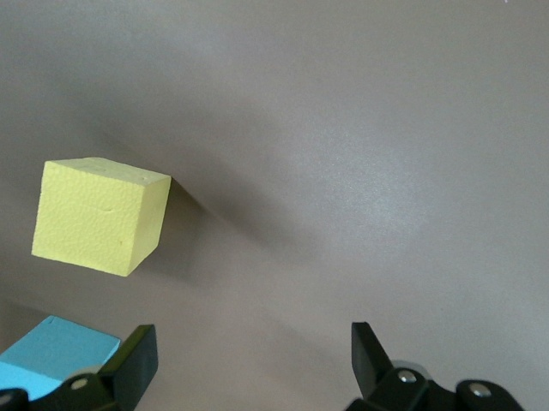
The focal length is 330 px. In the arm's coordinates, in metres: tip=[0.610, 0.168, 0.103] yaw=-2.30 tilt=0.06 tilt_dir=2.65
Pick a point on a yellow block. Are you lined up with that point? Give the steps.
Yellow block: pixel (101, 205)
Where the gripper would land: (259, 257)
Offset right in the picture ≈ -0.095 m
Offset up in the picture ≈ 0.053 m
Picture right, in the arm's axes = (cos(yaw), sin(yaw)) = (cos(-2.30), sin(-2.30)) = (-0.666, -0.746)
Picture up, in the arm's axes = (-sin(yaw), cos(yaw)) = (0.746, -0.666)
Move = offset right × picture right + offset up × picture up = -0.095 × (-0.666, -0.746) + 0.053 × (0.746, -0.666) = (0.103, 0.036) m
New position = tip + move = (0.610, 0.168) + (0.103, 0.036) = (0.713, 0.204) m
Distance to move = √(0.103² + 0.036²) = 0.109 m
Lined up (within 0.02 m)? 0.109 ≥ 0.02, so no
